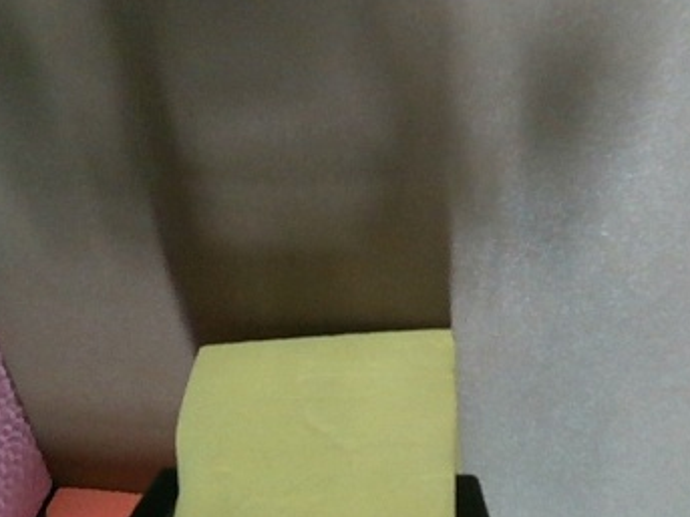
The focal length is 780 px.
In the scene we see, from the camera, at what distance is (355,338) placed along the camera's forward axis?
178 mm

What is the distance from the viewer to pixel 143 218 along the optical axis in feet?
0.58

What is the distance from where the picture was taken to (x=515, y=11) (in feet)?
0.47

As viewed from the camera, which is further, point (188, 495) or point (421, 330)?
point (421, 330)

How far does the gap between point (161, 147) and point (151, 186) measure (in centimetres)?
1.0

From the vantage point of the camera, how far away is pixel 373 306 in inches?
7.17

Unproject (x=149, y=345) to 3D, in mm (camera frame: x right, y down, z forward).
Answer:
(-49, 22, 198)

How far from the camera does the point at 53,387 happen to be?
0.21m

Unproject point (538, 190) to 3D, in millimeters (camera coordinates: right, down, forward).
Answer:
(40, -14, 161)

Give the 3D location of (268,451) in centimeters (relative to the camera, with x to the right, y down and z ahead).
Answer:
(-1.4, 3.6, 14.5)

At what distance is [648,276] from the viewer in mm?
168

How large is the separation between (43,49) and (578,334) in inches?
5.18

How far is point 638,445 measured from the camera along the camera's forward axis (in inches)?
7.63

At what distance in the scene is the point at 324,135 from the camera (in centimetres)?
16.1

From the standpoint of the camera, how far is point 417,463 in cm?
14.0

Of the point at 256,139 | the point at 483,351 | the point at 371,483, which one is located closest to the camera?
the point at 371,483

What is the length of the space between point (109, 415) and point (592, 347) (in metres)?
0.13

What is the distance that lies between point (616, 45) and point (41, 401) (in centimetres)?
17.0

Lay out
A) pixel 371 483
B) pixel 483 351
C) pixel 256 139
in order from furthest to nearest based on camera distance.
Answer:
pixel 483 351 > pixel 256 139 > pixel 371 483

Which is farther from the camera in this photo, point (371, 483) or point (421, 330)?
point (421, 330)

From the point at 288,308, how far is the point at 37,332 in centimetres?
6.7

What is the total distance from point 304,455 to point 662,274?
0.284 ft
